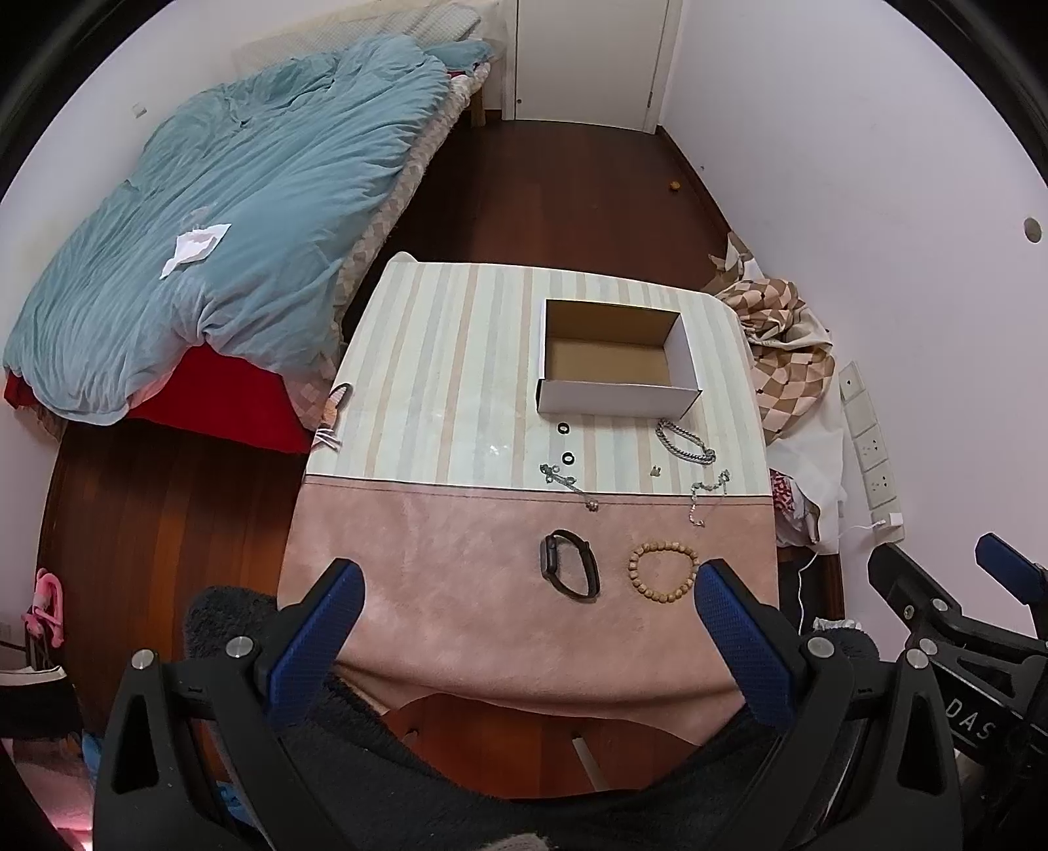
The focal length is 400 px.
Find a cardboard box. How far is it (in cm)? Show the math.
Position in the image: (606, 359)
Opposite edges: (539, 356), (694, 364)
Span in pixels = √((694 − 539)² + (364 − 356)²) = 155 px
Real span ≈ 19.3 cm
Depth = focal length × real span ÷ span in pixels = 400 × 19.3 ÷ 155 = 49.8 cm
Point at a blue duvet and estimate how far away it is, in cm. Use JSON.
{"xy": [289, 154], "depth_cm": 56.2}
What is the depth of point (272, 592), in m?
0.752
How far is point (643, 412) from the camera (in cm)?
45.8
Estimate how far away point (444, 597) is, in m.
0.379
